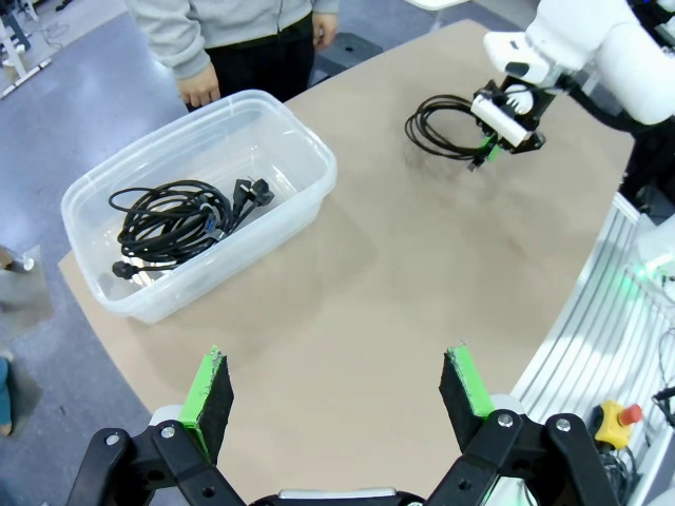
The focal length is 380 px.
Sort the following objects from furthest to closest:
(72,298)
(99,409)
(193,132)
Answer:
(72,298), (99,409), (193,132)

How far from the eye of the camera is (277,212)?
0.427 meters

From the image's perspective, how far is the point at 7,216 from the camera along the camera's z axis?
1.465 m

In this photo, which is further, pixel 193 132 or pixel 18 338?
pixel 18 338

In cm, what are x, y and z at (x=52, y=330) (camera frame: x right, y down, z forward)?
(-118.2, 29.3, 126.4)

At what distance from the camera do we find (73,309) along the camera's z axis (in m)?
1.316

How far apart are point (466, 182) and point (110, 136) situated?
6.225 ft

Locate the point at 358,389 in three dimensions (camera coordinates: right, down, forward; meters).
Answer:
(0.027, 0.159, 0.452)

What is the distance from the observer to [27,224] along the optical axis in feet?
4.789

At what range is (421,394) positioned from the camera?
0.457 meters

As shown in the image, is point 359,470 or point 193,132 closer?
point 359,470

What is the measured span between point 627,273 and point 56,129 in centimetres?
270.4

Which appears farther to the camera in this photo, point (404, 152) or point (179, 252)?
point (404, 152)

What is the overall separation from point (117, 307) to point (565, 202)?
740 millimetres

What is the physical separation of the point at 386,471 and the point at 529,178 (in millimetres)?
563

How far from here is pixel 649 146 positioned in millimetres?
1445

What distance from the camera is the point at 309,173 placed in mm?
514

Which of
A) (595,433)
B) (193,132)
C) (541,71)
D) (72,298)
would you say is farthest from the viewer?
(72,298)

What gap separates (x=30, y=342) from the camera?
48.22 inches

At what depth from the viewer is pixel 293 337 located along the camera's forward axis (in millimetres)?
473

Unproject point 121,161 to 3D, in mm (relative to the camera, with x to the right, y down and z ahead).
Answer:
(-286, -131, 444)

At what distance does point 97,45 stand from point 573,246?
3109 millimetres

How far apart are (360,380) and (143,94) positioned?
215.3cm
